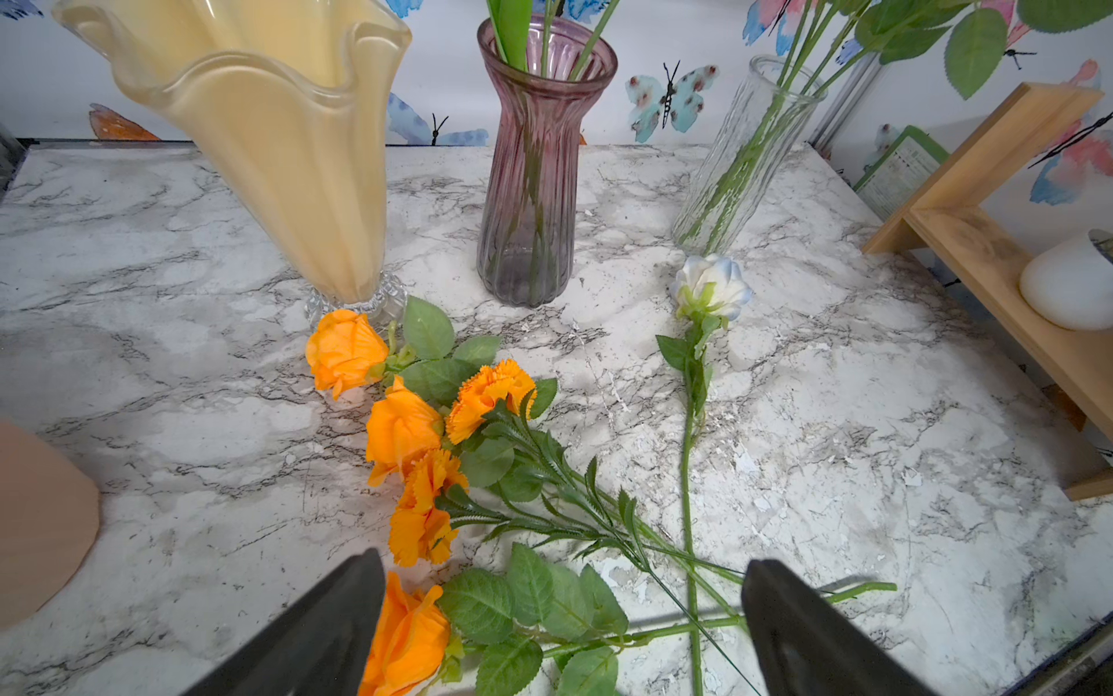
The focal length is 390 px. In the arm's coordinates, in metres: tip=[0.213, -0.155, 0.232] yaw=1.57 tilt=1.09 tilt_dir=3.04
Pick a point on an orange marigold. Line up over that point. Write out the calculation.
Orange marigold: at (500, 383)
Spot straight below the gripper: (503, 620)
Offset right in the picture ≈ -0.018 m
Offset up in the picture ≈ 0.133 m
Picture right, in the arm's axes = (cos(yaw), sin(yaw)) = (cos(1.57), sin(1.57)) = (0.001, 1.000)
Picture up, in the arm's axes = (-sin(yaw), cos(yaw)) = (-1.000, 0.001)
Move = offset right * picture right + offset up * picture up = -0.018 * (0.001, 1.000) + 0.133 * (-1.000, 0.001) = (-0.133, -0.018) m
New position = tip + move = (0.213, -0.155) + (-0.133, -0.018) = (0.080, -0.173) m
Length of the move = sqrt((-0.133)^2 + (-0.018)^2) = 0.134 m
Lined up before moving (within 0.02 m)? 0.134 >= 0.02, so no
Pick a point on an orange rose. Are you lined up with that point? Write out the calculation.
Orange rose: at (345, 346)
Spot straight below the gripper: (503, 620)
Offset right in the picture ≈ -0.142 m
Offset up in the picture ≈ 0.169 m
Picture right, in the arm's axes = (cos(yaw), sin(yaw)) = (cos(1.57), sin(1.57)) = (0.001, 1.000)
Picture up, in the arm's axes = (-sin(yaw), cos(yaw)) = (-1.000, 0.001)
Move = offset right * picture right + offset up * picture up = -0.142 * (0.001, 1.000) + 0.169 * (-1.000, 0.001) = (-0.169, -0.142) m
New position = tip + move = (0.213, -0.155) + (-0.169, -0.142) = (0.044, -0.297) m
Length of the move = sqrt((-0.169)^2 + (-0.142)^2) = 0.221 m
Lined up (within 0.02 m)? 0.221 >= 0.02, so no
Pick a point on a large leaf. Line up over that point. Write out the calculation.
Large leaf: at (975, 44)
Spot straight below the gripper: (503, 620)
Offset right in the picture ≈ 0.295 m
Offset up in the picture ≈ 0.321 m
Picture right, in the arm's axes = (cos(yaw), sin(yaw)) = (cos(1.57), sin(1.57)) = (0.001, 1.000)
Picture up, in the arm's axes = (-sin(yaw), cos(yaw)) = (-1.000, 0.001)
Move = offset right * picture right + offset up * picture up = 0.295 * (0.001, 1.000) + 0.321 * (-1.000, 0.001) = (-0.321, 0.295) m
New position = tip + move = (0.213, -0.155) + (-0.321, 0.295) = (-0.108, 0.140) m
Length of the move = sqrt((-0.321)^2 + 0.295^2) = 0.436 m
Lined up before moving (within 0.02 m)? 0.436 >= 0.02, so no
